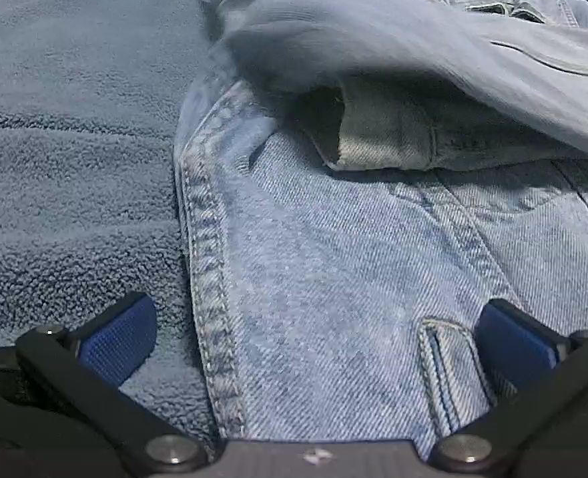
In this photo, does pixel (502, 125) lie less than 10 in from the point the shot was taken from? Write 1 for yes and 0 for no. -> 1
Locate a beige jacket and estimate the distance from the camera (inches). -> No beige jacket in view, so I can't say.
